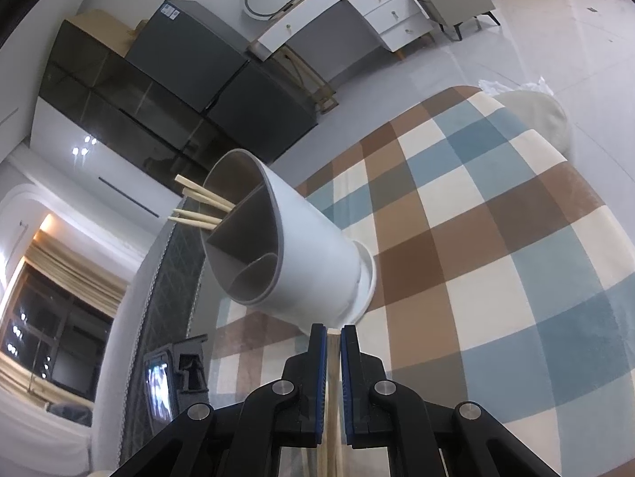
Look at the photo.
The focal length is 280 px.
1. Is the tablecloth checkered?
Yes, it is
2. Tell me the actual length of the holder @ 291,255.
158 mm
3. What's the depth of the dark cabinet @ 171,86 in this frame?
1259 mm
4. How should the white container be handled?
Keep it upright and avoid knocking it so the sticks inside don't spill.
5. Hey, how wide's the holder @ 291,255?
107 mm
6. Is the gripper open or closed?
Nearly closed, around thin sticks
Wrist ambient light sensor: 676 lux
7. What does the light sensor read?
The wrist ambient light sensor reads 676 lux.
